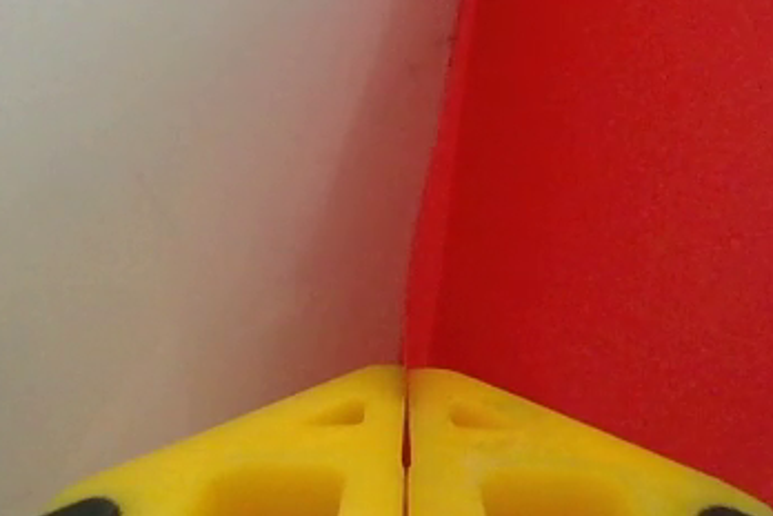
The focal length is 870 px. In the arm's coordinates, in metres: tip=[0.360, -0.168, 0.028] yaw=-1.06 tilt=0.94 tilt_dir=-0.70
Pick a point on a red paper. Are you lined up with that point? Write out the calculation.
Red paper: at (725, 163)
Where the gripper would land if lowered straight down: (293, 365)
Gap right in the picture: about 0.047 m
Gap up in the picture: about 0.022 m
Picture right, in the arm's axes = (cos(yaw), sin(yaw)) = (cos(-1.06), sin(-1.06)) = (0.489, -0.872)
Picture up, in the arm's axes = (-sin(yaw), cos(yaw)) = (0.872, 0.489)
Move = gap right * picture right + gap up * picture up = 0.047 * (0.489, -0.872) + 0.022 * (0.872, 0.489) = (0.042, -0.030) m
New position = tip + move = (0.360, -0.168) + (0.042, -0.030) = (0.402, -0.198) m
Length of the move = sqrt(0.042^2 + (-0.030)^2) = 0.052 m
Lined up (within 0.02 m)? 0.052 >= 0.02, so no
